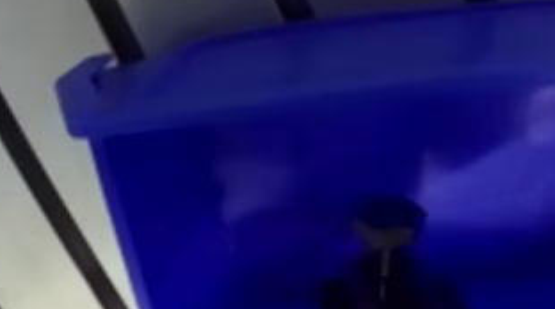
How much farther the bolt at (388, 228) is than the point at (128, 130) from the camera: 3.1 centimetres.
The point at (459, 249) sits 20.9 centimetres from the camera.
The image puts the point at (137, 126) at a depth of 13.3 centimetres.
The distance between the camera and the point at (296, 132) comes out to 20.0 centimetres.
From the lens, the point at (139, 171) is about 18.0 centimetres away.
The depth of the point at (297, 203) is 20.9 centimetres.
From where the picture was taken, the point at (205, 164) is about 20.5 centimetres away.
